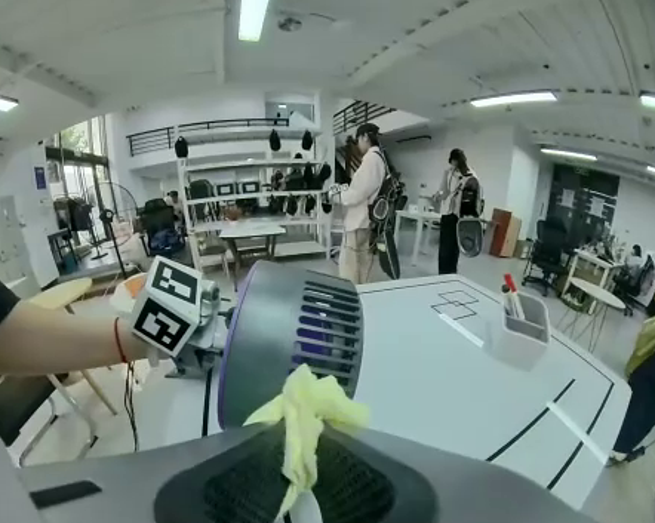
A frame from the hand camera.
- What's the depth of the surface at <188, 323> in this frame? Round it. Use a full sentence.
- The range from the camera to the surface at <188, 323> is 0.20 meters.
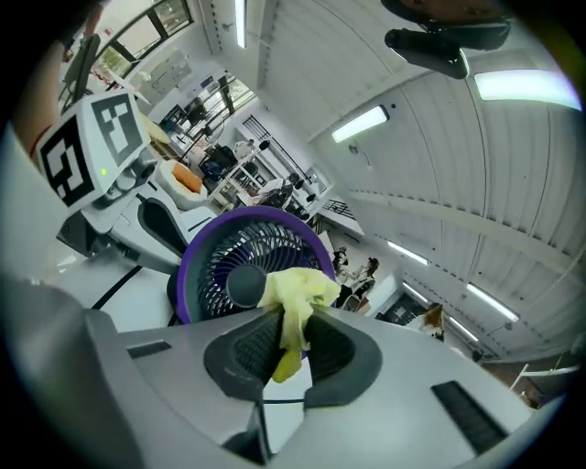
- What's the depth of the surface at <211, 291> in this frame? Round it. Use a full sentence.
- The range from the camera to the surface at <211, 291> is 0.13 meters.
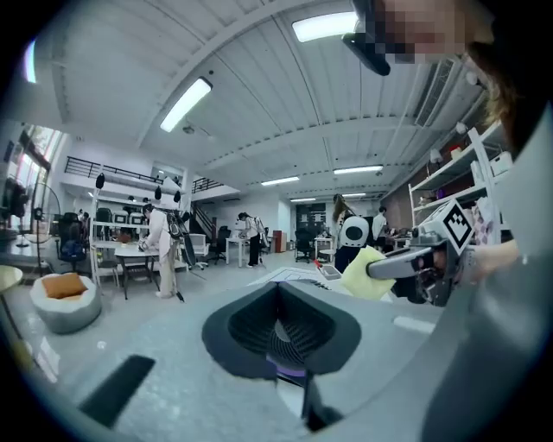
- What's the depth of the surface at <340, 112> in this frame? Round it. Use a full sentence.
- The range from the camera to the surface at <340, 112> is 1.69 meters.
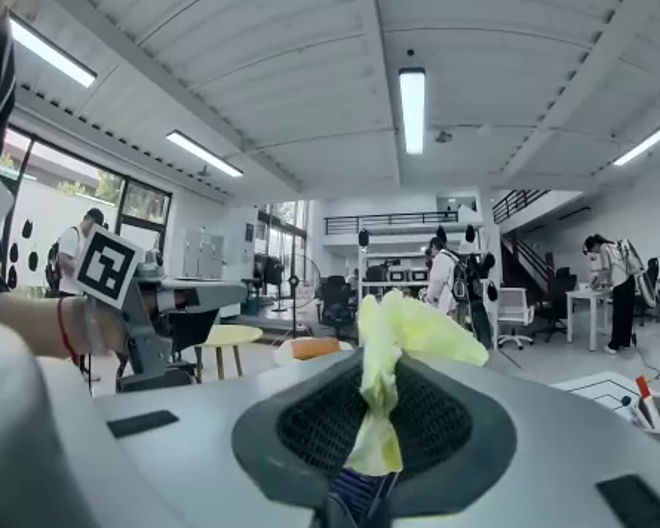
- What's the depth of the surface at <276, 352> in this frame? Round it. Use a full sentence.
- The range from the camera to the surface at <276, 352> is 2.43 meters.
